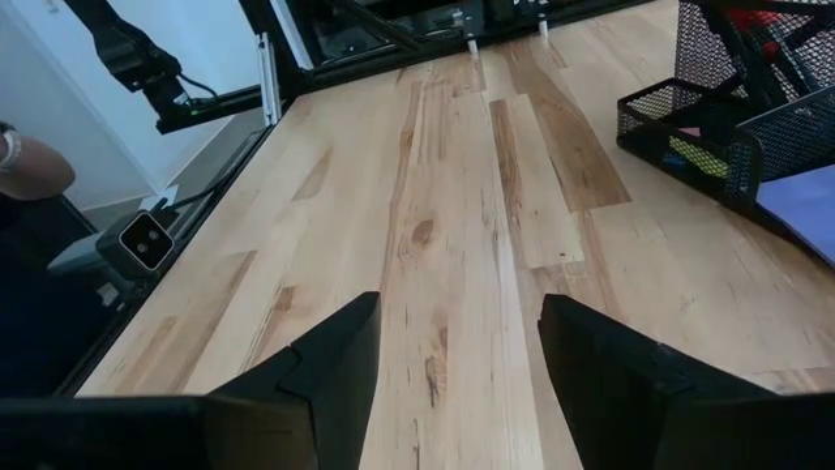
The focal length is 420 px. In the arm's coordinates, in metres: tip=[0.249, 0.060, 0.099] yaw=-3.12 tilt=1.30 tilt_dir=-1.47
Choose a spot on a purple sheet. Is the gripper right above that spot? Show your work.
Purple sheet: pixel (797, 203)
Going straight down, the gripper lands: below the picture
Error right in the picture ≈ 0.183 m
Error up in the picture ≈ 0.129 m
Picture right, in the arm's axes = (cos(yaw), sin(yaw)) = (cos(-3.12), sin(-3.12)) = (-1.000, -0.022)
Picture up, in the arm's axes = (-sin(yaw), cos(yaw)) = (0.022, -1.000)
Move = error right · picture right + error up · picture up = 0.183 · (-1.000, -0.022) + 0.129 · (0.022, -1.000) = (-0.180, -0.133) m
Target = tip + move = (0.249, 0.060) + (-0.180, -0.133) = (0.069, -0.073) m
Distance to move = √((-0.180)² + (-0.133)²) = 0.224 m
Lined up (within 0.02 m)? 0.224 ≥ 0.02, so no
